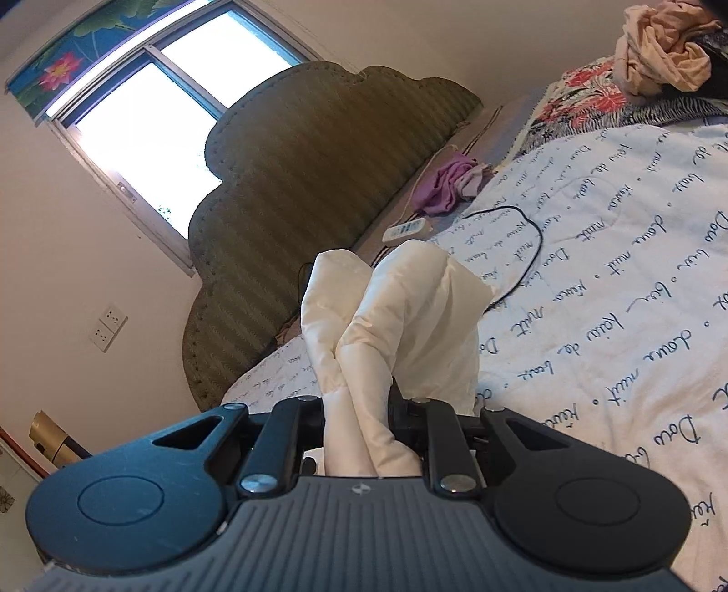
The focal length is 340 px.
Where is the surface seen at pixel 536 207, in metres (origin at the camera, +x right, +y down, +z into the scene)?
(0.262, -0.145, 0.439)

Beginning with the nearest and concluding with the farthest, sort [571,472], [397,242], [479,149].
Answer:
1. [571,472]
2. [397,242]
3. [479,149]

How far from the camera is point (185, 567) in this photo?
33 mm

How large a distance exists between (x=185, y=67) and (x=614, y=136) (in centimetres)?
161.2

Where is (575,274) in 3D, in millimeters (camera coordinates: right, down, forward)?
(231, -33, 310)

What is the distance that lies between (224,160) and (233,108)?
0.245 m

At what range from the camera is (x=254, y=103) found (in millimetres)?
1149

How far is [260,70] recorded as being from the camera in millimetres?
1252

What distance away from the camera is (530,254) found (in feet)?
1.300

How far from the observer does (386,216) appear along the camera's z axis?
4.329 ft

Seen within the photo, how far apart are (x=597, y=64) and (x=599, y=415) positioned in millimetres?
1142

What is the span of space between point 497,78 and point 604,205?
171.5 centimetres

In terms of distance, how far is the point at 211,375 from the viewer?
1.106 meters

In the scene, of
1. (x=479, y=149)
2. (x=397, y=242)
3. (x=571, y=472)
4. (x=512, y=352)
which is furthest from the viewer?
(x=479, y=149)

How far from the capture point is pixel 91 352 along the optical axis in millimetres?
952

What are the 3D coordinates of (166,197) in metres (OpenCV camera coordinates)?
(-0.750, -0.421, 1.119)

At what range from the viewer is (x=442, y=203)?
0.886 metres

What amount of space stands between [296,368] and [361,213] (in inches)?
31.93

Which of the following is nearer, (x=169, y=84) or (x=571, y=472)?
(x=571, y=472)

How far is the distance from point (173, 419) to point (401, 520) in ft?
4.243

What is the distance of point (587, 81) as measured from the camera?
66.8 centimetres
